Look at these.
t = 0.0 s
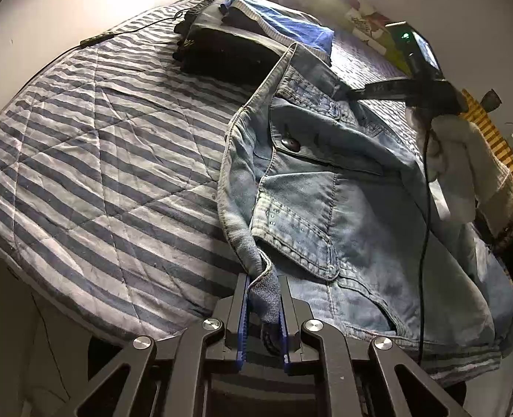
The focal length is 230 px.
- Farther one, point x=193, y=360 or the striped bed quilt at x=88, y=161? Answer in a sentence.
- My answer is the striped bed quilt at x=88, y=161.
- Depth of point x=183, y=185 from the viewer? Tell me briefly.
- Close to 202 millimetres.
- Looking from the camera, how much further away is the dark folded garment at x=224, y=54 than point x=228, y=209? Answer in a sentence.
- The gap is 117 millimetres.
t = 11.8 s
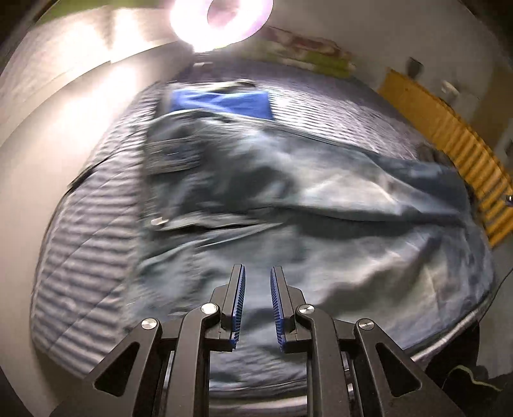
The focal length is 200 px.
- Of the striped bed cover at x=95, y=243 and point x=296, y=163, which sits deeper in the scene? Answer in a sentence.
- Point x=296, y=163 sits farther back.
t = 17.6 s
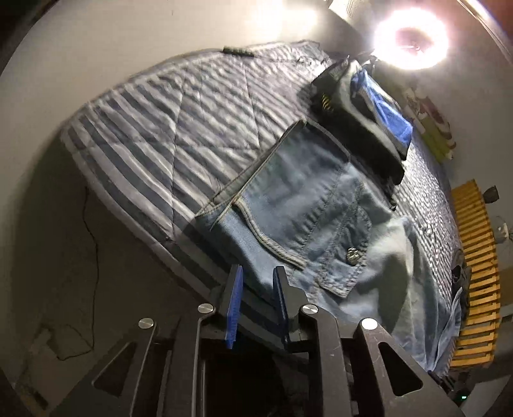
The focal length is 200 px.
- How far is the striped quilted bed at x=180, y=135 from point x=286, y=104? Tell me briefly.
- Best guess: 203 millimetres.
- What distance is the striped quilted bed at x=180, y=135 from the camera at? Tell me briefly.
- Maybe 203 millimetres.
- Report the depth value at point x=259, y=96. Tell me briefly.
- Around 284 millimetres.
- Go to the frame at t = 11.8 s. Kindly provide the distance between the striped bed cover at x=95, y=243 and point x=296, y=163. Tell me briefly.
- 385 millimetres or so.
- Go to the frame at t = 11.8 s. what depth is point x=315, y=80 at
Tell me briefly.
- Approximately 848 millimetres.
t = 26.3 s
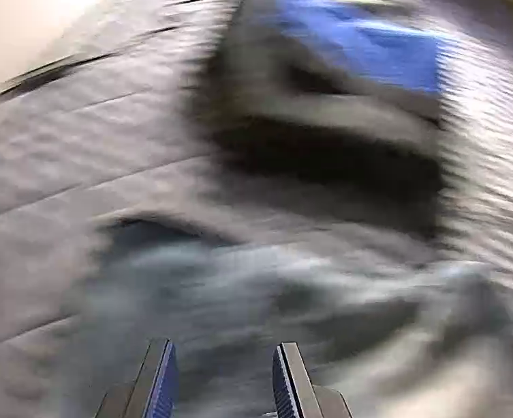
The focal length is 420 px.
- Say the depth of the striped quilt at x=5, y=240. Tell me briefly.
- Maybe 284 millimetres.
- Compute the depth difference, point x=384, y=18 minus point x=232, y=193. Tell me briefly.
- About 91 millimetres.
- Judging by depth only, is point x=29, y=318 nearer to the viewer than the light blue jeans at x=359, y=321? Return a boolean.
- true
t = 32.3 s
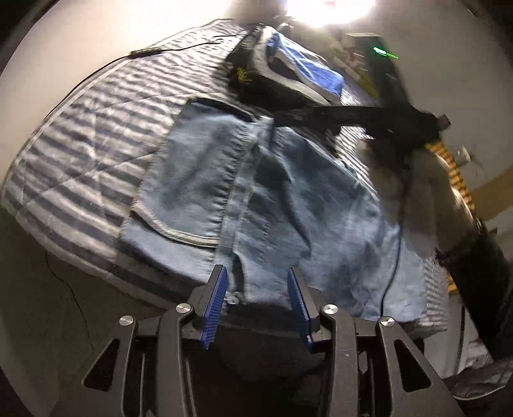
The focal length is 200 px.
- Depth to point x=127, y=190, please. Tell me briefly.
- About 147 millimetres.
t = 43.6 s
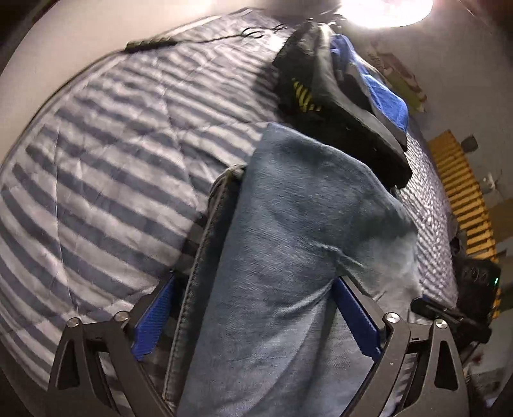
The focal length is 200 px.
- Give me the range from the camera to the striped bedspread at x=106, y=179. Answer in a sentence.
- It's 99 millimetres away.
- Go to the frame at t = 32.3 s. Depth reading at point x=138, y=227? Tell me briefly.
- 133 millimetres from the camera.
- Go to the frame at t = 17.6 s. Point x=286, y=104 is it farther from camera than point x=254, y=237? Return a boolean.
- true
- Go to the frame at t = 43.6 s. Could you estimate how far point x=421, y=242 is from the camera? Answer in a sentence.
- Its depth is about 276 millimetres.
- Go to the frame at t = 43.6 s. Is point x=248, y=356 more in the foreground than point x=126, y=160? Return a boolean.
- true
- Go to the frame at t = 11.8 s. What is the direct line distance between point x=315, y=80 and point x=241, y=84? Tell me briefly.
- Around 710 millimetres.
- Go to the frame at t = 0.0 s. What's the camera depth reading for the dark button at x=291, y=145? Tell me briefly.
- Roughly 234 millimetres from the viewpoint.
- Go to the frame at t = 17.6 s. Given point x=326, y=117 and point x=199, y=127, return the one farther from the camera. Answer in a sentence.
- It's point x=326, y=117.
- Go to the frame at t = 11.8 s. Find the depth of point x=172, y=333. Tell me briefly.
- Roughly 65 millimetres from the viewpoint.
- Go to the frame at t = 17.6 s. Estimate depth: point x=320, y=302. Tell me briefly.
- Depth: 182 millimetres.
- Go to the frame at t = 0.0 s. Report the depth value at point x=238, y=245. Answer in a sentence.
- The depth is 135 millimetres.
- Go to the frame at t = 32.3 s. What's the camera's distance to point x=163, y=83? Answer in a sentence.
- I'd estimate 207 millimetres.
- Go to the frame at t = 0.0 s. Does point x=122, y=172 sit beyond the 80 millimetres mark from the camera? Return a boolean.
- true
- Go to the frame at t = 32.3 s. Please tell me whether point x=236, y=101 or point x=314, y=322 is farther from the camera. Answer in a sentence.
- Point x=236, y=101, it's more distant.
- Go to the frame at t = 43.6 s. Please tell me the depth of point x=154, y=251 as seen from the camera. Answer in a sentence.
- The depth is 105 millimetres.
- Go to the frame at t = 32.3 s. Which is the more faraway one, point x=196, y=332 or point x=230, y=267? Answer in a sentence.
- I think point x=230, y=267.
